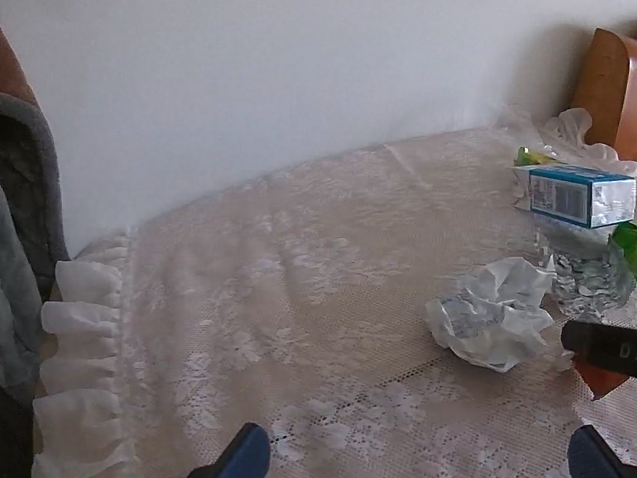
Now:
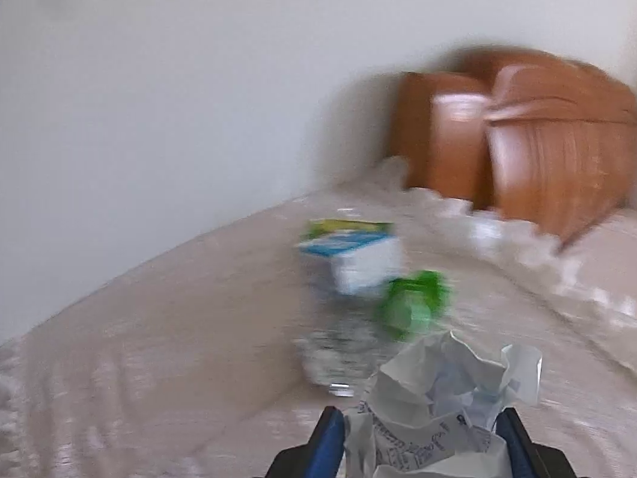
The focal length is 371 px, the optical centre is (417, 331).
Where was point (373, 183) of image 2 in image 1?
[556, 131]
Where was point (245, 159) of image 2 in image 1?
[437, 73]
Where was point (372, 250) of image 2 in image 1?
[616, 186]
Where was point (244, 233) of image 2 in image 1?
[429, 149]
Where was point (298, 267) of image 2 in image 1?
[507, 192]
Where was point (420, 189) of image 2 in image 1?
[604, 146]
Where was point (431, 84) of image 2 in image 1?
[624, 44]
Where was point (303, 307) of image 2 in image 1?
[519, 233]
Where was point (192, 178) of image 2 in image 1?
[379, 79]
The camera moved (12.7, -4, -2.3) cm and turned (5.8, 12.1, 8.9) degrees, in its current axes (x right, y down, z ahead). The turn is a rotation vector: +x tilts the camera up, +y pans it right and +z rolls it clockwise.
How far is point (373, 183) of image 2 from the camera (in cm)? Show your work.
Same point in image 1: (556, 131)
Lens distortion: too large to triangulate
Depth ≈ 57.2 cm
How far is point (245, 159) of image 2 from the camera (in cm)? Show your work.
Same point in image 1: (437, 73)
Lens distortion: too large to triangulate
Depth ≈ 41.7 cm
